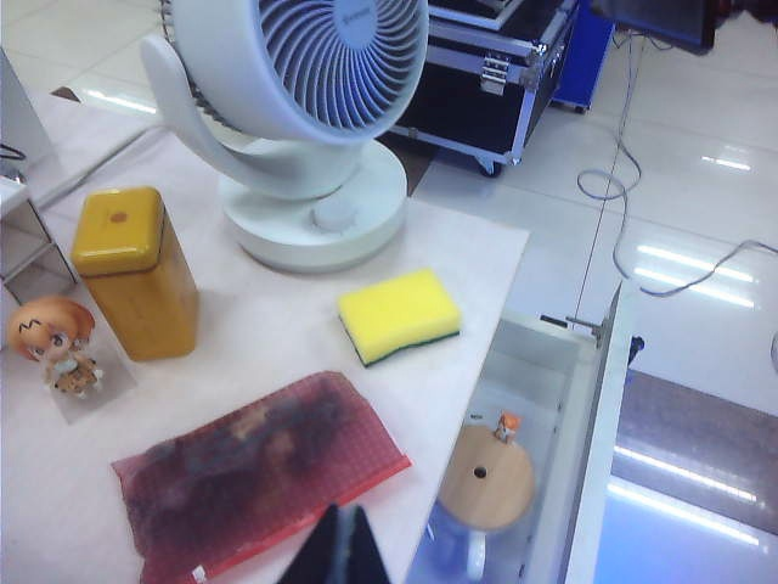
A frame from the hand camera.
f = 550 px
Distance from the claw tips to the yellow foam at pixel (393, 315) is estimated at 42 centimetres.
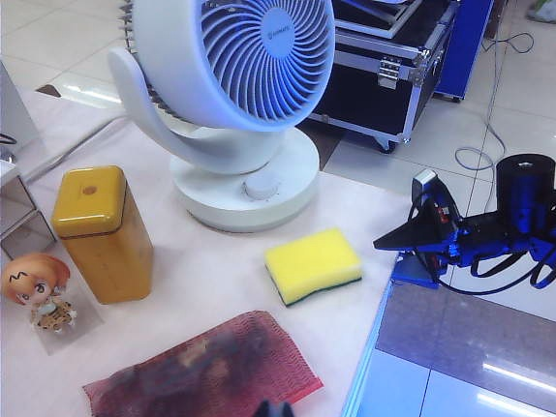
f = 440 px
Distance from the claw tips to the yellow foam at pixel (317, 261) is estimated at 43 centimetres.
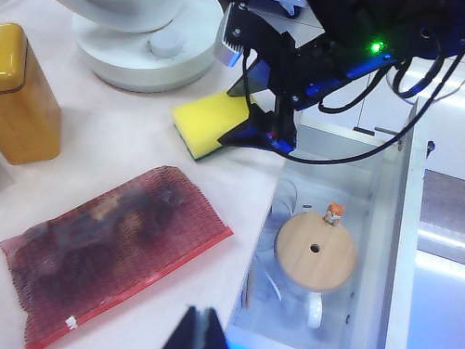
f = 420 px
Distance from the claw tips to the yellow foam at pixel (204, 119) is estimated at 42 centimetres.
